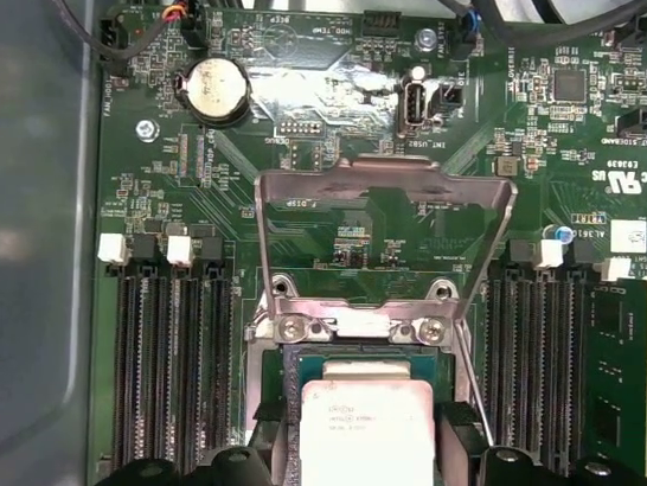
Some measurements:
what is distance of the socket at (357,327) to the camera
15.7 centimetres.

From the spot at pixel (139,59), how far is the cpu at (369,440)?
14.9 centimetres.

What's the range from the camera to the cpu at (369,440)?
14.8 centimetres.

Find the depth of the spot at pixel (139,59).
16.3 centimetres.

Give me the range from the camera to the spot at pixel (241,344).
16.0 centimetres.

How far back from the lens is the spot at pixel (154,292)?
15.8 centimetres.

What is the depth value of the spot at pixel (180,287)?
15.8 centimetres.

